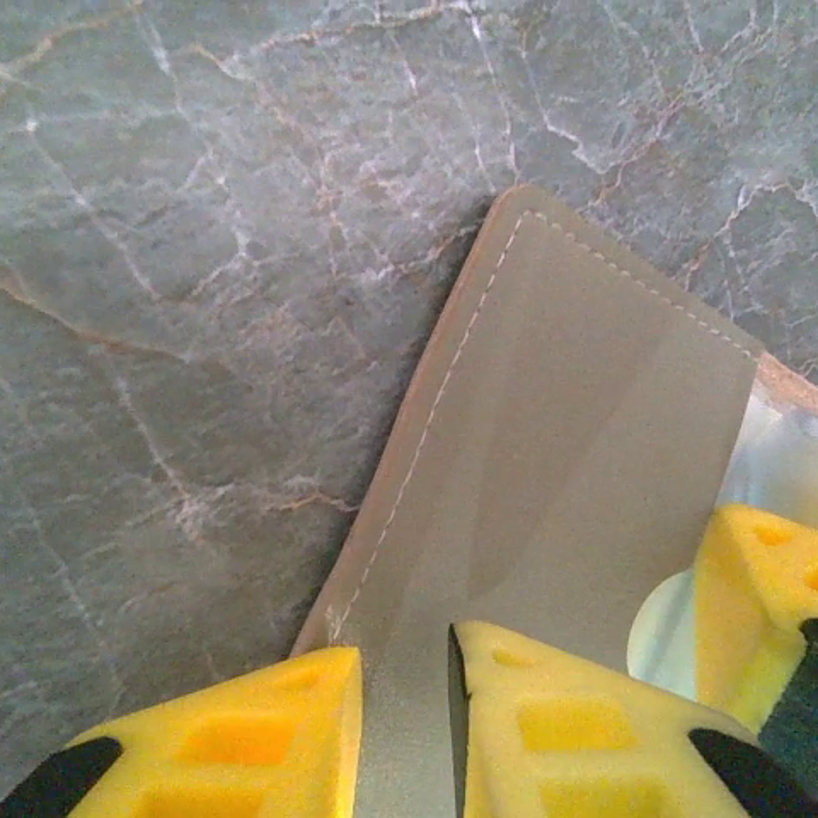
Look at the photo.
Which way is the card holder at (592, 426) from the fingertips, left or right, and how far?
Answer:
Right: 0.030 metres
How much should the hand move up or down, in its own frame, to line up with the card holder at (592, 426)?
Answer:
Up: 0.023 metres
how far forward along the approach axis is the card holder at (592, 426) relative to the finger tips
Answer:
Around 0.027 metres
